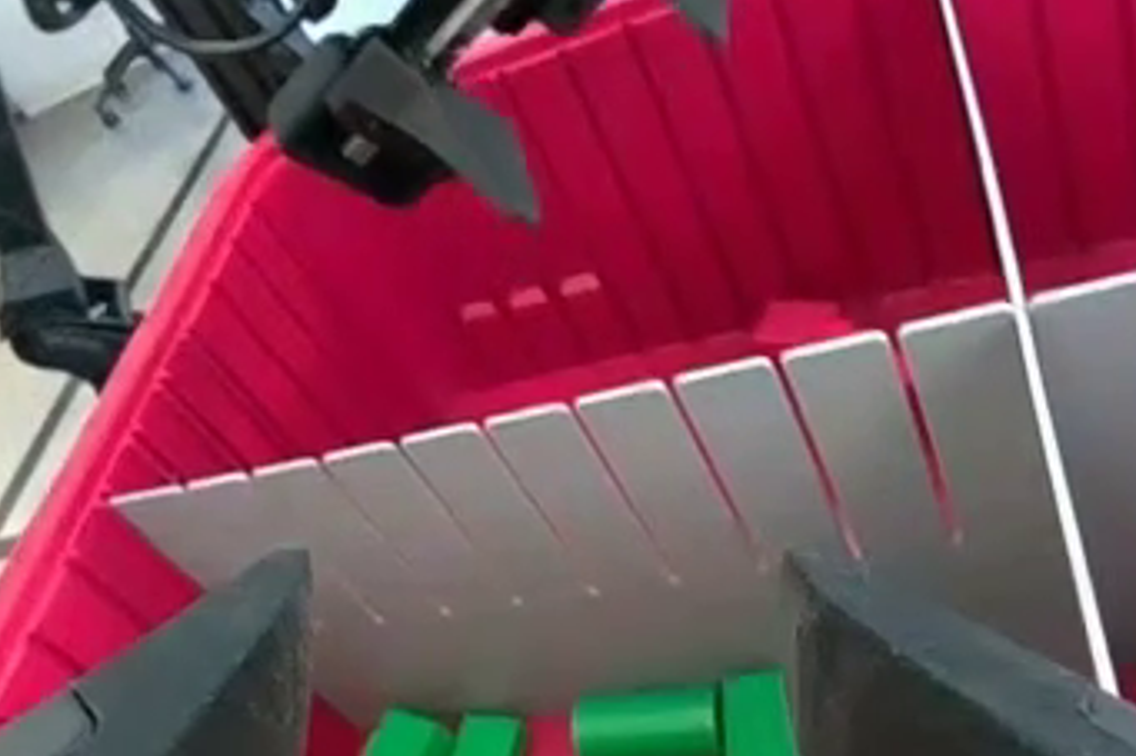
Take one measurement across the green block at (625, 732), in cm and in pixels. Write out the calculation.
Physical span ~ 5.6 cm
Opposite edges: (575, 738), (717, 723)
Span in the image = sqrt((717 - 575)**2 + (738 - 723)**2) = 143 px
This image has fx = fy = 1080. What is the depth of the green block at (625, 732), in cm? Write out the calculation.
Distance from the camera = focal length * physical span / span in the image = 1080 * 5.6 / 143 = 42.3 cm
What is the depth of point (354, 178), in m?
0.376
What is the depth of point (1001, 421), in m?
0.288
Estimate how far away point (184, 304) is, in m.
0.469
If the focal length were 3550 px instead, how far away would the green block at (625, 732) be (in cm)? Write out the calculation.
Distance from the camera = focal length * physical span / span in the image = 3550 * 5.6 / 143 = 139.0 cm
